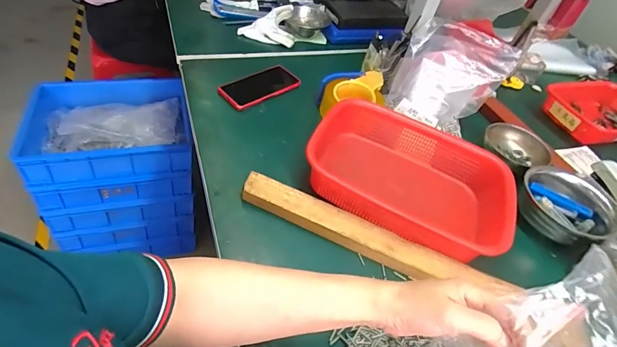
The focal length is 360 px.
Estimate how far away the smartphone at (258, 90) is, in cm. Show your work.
Edges: (225, 100), (294, 74)
Real span across the line of sight: about 14.7 cm
Apparent span = sqrt((294 - 225)^2 + (100 - 74)^2) = 74 px
Depth = focal length * real span / apparent span = 360 * 14.7 / 74 = 71.5 cm
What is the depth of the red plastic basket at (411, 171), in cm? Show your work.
Edges: (309, 138), (516, 224)
Real span across the line of sight: about 35.0 cm
Apparent span = sqrt((516 - 309)^2 + (224 - 138)^2) = 224 px
Depth = focal length * real span / apparent span = 360 * 35.0 / 224 = 56.2 cm
